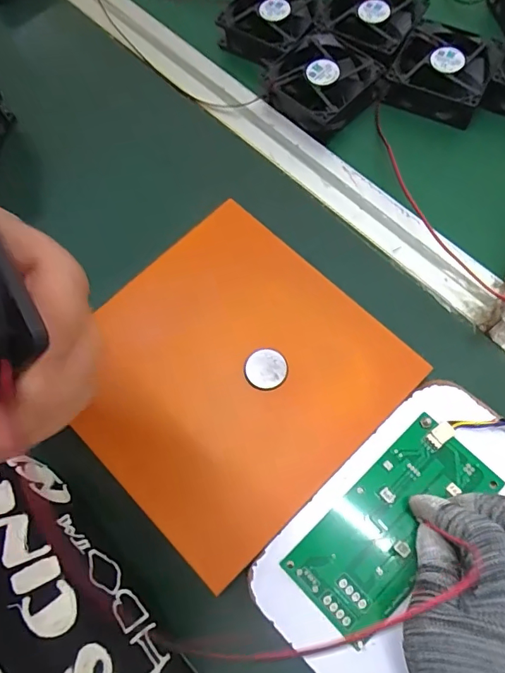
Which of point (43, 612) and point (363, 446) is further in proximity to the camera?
point (363, 446)

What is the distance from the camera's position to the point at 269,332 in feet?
1.096

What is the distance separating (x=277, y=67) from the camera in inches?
16.89

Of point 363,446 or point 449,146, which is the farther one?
point 449,146

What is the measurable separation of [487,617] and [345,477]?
0.109m

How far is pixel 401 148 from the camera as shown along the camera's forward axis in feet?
1.422

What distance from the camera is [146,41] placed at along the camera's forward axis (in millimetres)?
487

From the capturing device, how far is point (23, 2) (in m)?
0.519

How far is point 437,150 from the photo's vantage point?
435 millimetres

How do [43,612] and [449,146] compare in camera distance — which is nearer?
[43,612]

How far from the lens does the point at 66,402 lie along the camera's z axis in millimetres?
142

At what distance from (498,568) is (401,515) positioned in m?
0.072

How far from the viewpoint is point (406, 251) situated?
37.1 centimetres

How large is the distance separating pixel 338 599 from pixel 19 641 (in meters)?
0.169

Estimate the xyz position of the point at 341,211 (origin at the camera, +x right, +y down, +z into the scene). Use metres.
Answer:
(0.073, -0.102, 0.385)

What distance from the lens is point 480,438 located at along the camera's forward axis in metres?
0.289

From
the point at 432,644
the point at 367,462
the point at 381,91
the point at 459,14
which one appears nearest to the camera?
the point at 432,644

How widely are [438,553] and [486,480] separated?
6.2cm

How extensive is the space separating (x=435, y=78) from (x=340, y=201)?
0.476 feet

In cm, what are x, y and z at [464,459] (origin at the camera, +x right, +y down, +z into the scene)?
(13.5, 7.8, 28.5)

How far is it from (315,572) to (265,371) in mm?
130

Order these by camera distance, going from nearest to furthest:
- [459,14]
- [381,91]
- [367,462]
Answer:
[367,462]
[381,91]
[459,14]

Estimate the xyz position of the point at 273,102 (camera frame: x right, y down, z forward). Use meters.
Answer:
(0.020, -0.209, 0.430)
